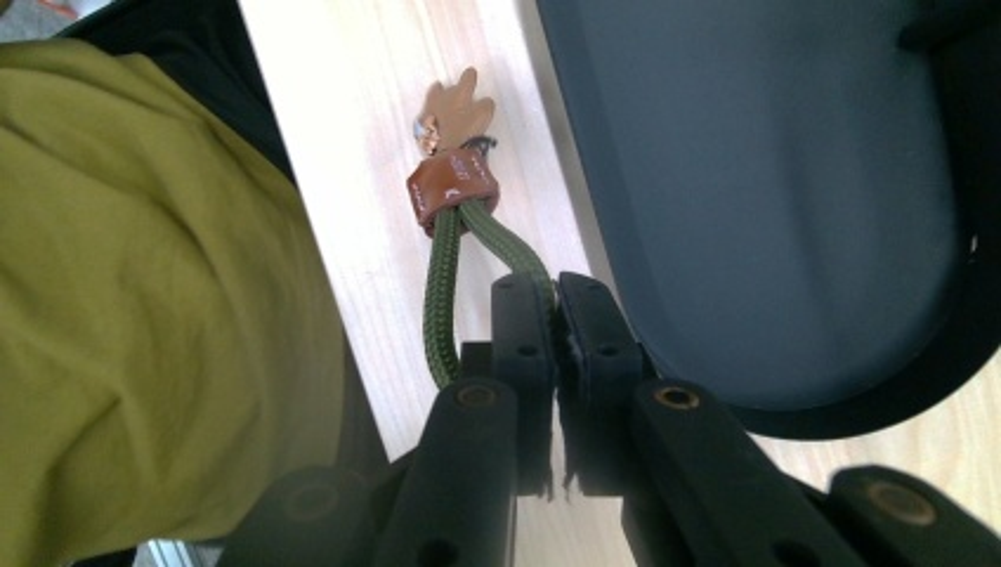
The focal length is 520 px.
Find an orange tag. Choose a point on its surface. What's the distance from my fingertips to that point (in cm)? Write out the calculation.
Where the fingertips would meet: at (540, 312), depth ≈ 11.2 cm
Orange tag: at (449, 180), depth ≈ 16.3 cm
Forward = object depth − fingertip depth = 16.3 − 11.2 = 5.1 cm
Right of the fingertips ≈ -2.5 cm
Down from the fingertips ≈ -3.9 cm
Distance = √(forward² + right² + down²) = √(5.1² + (-2.5)² + (-3.9)²) = 6.9 cm
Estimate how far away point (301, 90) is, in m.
0.242
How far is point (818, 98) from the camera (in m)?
0.217
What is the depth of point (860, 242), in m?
0.223
